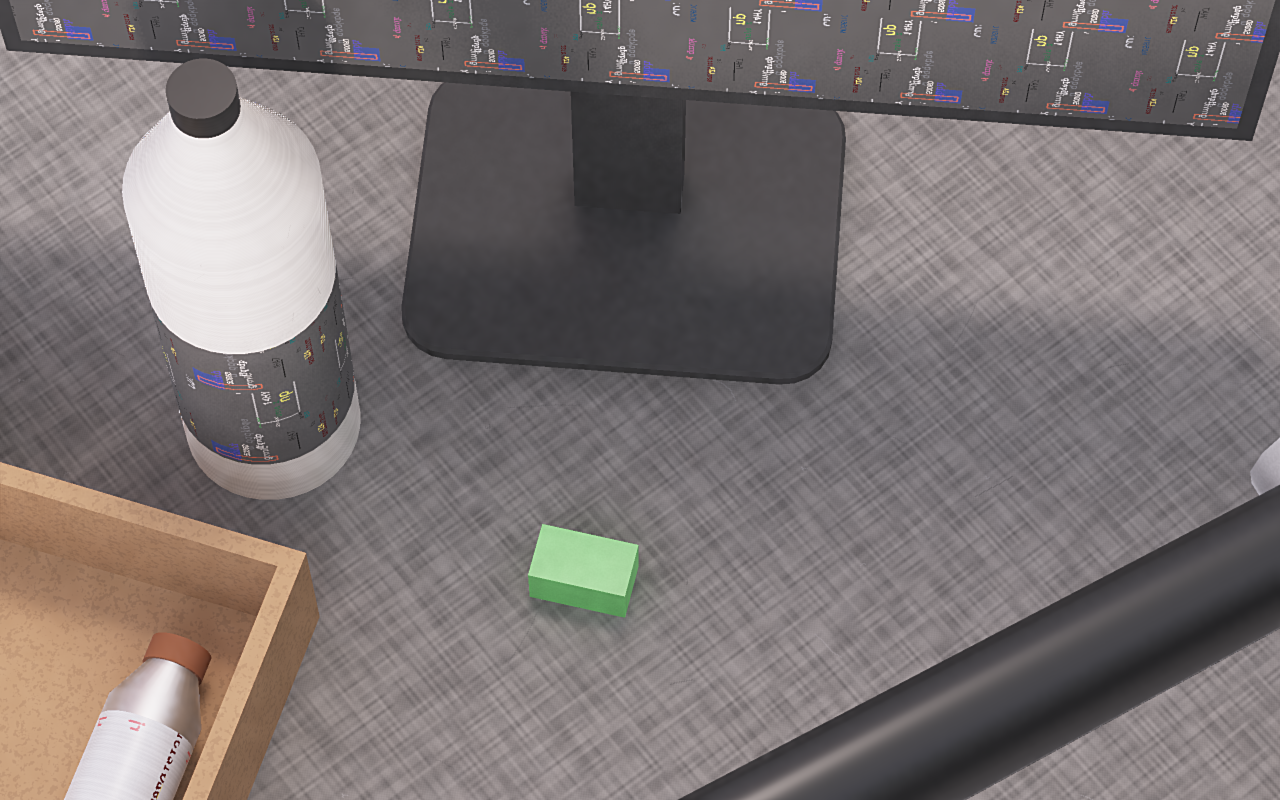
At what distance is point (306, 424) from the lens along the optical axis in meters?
1.61

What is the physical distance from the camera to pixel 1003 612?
164.2 cm

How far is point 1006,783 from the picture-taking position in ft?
5.26

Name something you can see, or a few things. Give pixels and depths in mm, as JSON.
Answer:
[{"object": "monitor", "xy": [660, 196], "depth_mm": 1720}, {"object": "block", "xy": [583, 570], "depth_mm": 1624}]

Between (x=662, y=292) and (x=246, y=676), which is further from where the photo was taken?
(x=662, y=292)

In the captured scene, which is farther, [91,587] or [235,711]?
[91,587]

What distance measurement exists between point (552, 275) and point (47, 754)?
352mm

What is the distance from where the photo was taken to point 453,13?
1567 mm

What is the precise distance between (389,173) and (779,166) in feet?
0.67

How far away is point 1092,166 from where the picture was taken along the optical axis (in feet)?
5.77

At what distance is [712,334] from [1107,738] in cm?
28.6

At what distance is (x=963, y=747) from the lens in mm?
1023

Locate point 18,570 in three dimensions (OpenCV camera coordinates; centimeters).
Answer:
(-30.5, 8.4, 165.0)

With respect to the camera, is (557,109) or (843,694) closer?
(843,694)

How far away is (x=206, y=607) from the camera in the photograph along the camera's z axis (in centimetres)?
164.1

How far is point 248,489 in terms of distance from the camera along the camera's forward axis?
1.66 m

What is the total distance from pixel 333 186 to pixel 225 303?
273 mm

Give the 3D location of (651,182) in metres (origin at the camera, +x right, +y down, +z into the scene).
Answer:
(0.006, -0.111, 1.708)
